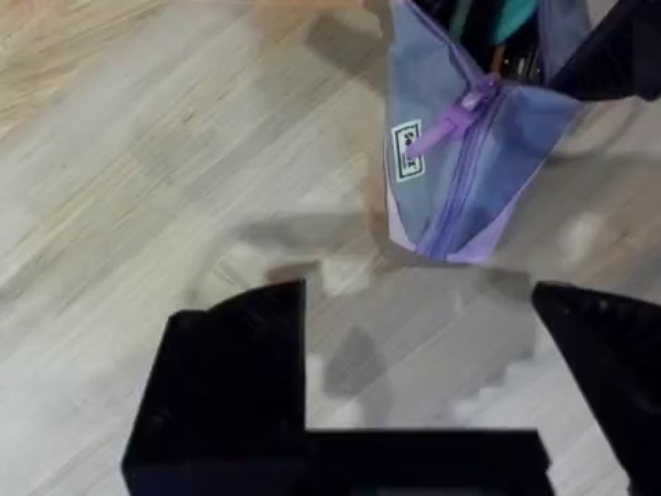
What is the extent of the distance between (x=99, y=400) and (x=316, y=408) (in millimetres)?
161

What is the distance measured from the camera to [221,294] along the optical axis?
36.6 cm

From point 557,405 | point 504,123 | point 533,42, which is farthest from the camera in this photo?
point 557,405

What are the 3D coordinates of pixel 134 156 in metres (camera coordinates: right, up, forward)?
(-0.148, 0.069, 0.373)

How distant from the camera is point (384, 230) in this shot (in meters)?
0.37

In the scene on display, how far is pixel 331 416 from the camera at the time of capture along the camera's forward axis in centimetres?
36.1

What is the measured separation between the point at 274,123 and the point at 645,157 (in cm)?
26.6

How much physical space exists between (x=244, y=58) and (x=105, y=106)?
0.368 feet

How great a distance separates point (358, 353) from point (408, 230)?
0.10 meters

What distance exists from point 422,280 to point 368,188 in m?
0.08

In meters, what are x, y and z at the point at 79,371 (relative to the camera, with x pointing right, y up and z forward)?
(-0.188, -0.092, 0.365)

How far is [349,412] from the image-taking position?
36.1cm

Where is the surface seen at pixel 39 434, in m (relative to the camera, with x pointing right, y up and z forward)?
(-0.218, -0.139, 0.363)

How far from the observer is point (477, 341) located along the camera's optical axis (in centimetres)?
36.2

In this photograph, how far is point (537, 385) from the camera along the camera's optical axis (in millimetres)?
360

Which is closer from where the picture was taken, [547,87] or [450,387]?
[547,87]

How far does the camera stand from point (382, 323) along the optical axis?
0.36 m

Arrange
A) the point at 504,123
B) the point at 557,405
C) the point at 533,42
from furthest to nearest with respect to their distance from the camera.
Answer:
the point at 557,405 → the point at 533,42 → the point at 504,123

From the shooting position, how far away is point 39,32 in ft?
1.25

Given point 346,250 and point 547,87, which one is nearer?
point 547,87

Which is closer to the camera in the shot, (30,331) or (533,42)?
(533,42)

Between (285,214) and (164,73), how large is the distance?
0.14 m

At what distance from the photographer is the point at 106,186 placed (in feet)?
1.22
